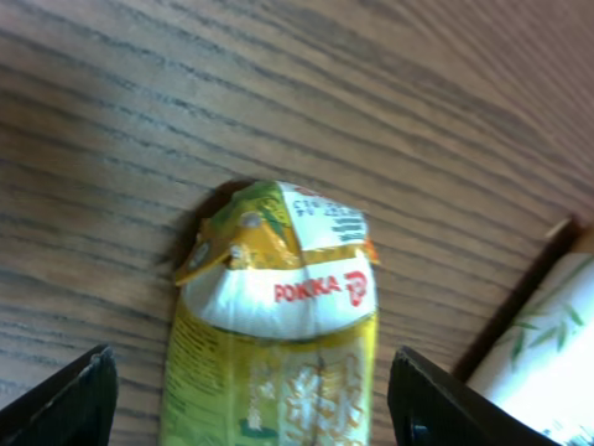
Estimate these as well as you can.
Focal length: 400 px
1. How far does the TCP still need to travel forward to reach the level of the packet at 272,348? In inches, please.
Approximately 0.3 inches.
